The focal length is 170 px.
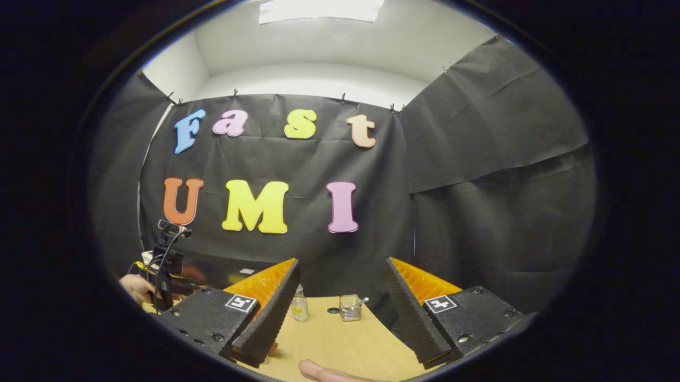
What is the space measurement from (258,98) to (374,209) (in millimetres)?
1132

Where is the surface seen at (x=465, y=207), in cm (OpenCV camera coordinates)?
(54.1, 6.6, 59.8)

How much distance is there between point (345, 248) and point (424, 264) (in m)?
0.449

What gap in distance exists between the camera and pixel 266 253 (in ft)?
2.489

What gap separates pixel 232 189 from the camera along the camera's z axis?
77.2cm

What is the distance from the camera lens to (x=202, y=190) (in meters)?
0.708

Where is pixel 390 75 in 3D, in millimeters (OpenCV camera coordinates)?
(721, -1969, 1825)

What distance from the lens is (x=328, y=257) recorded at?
33.04 inches

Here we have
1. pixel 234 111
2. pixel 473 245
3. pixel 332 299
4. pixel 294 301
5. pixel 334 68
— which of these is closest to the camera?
pixel 294 301

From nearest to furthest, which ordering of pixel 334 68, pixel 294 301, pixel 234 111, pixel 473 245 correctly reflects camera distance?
pixel 294 301 < pixel 473 245 < pixel 234 111 < pixel 334 68

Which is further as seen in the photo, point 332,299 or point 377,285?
point 377,285

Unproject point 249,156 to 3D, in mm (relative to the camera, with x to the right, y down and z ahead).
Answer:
(-509, -237, 832)

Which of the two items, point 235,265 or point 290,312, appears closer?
point 290,312

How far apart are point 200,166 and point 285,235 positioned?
0.683 m

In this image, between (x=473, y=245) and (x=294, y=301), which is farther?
(x=473, y=245)

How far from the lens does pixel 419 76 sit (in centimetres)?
185.8

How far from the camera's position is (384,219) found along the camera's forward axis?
0.939 m

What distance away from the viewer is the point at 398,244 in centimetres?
90.8

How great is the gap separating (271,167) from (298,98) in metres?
0.619

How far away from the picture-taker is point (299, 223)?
0.838 m

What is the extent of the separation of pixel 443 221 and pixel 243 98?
149.1 cm

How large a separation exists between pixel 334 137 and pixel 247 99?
70.8 cm

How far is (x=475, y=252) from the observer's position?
1.639ft
